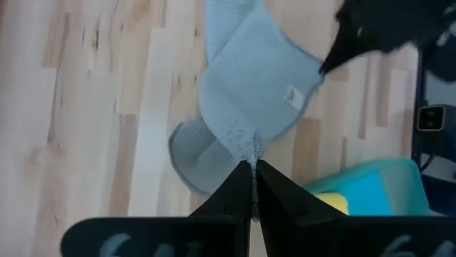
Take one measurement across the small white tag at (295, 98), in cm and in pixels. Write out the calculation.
Physical size: about 3.8 cm
Edges: (286, 91), (303, 104)
Apparent size = sqrt((303 - 286)^2 + (104 - 91)^2) = 21 px
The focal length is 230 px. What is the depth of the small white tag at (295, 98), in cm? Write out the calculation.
Depth = focal length * physical size / apparent size = 230 * 3.8 / 21 = 41.6 cm
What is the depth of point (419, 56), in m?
0.438
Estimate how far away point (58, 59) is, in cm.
35.7
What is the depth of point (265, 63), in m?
0.393
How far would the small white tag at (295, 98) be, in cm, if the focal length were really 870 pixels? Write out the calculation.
Depth = focal length * physical size / apparent size = 870 * 3.8 / 21 = 157.4 cm
